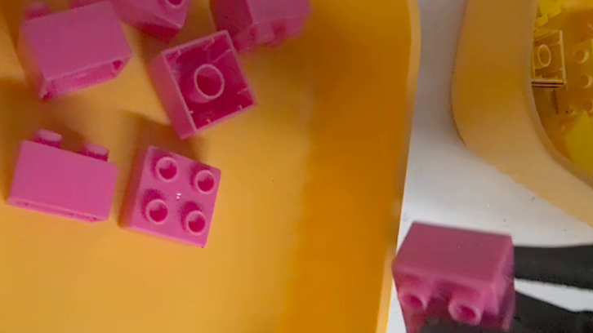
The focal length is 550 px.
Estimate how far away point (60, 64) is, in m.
0.19
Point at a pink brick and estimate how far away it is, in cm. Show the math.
Location: (171, 202)
Endpoints: (131, 185), (214, 207)
Size in the image = √((214 - 131)² + (207 - 185)²) = 86 px
Actual size ≈ 3.3 cm
Depth = focal length · actual size / size in the image = 550 · 3.3 / 86 = 21.1 cm
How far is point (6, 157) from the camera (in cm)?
20.5
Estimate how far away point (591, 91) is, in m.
0.37
